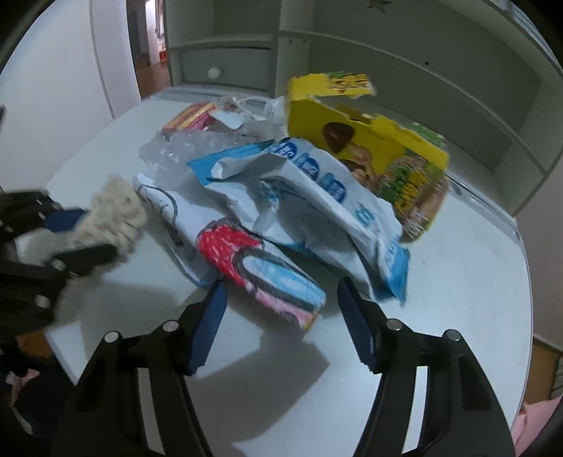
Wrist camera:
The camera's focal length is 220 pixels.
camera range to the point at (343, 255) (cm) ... 11.7
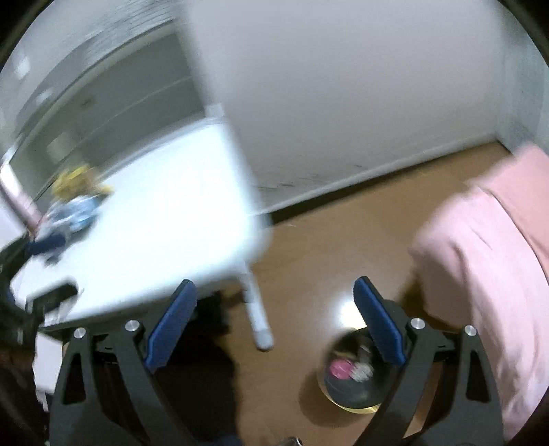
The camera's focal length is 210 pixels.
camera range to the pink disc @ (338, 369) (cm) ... 48.9
